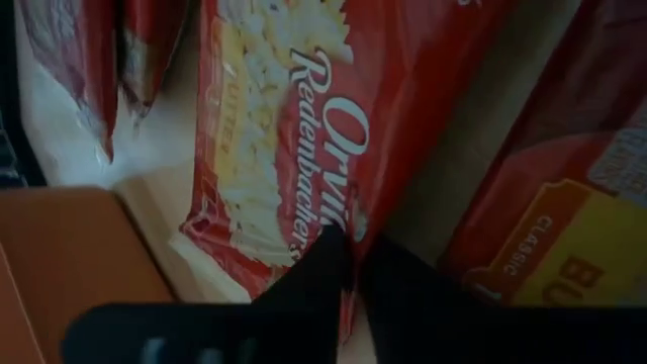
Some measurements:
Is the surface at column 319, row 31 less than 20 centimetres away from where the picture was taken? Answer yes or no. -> Yes
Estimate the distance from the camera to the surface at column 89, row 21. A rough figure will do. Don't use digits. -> Fourteen centimetres
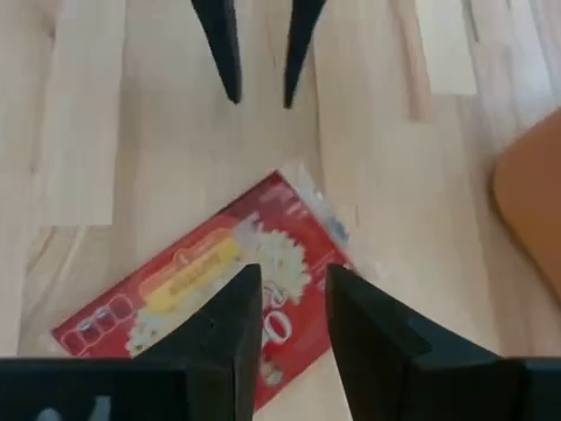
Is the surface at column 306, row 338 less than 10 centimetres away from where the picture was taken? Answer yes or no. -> No
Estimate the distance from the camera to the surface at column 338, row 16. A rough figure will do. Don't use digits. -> Thirty centimetres
